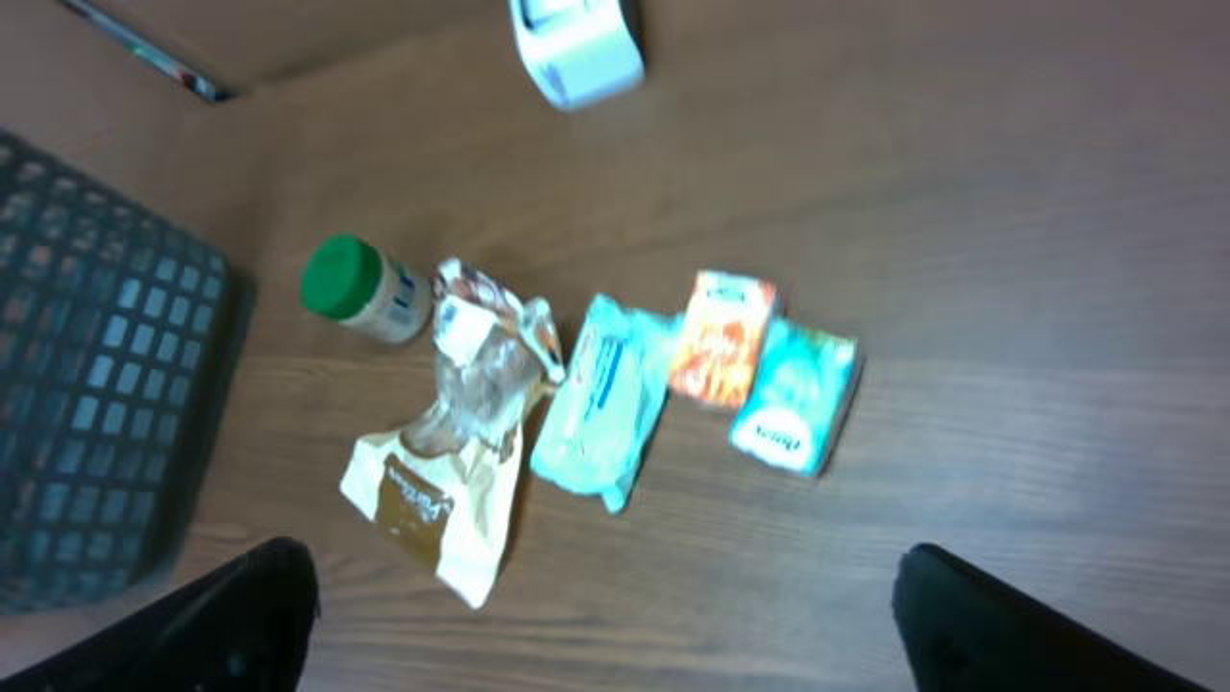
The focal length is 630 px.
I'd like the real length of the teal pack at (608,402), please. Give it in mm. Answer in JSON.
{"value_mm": 126}
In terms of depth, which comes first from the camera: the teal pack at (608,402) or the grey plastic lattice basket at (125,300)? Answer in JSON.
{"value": "teal pack"}
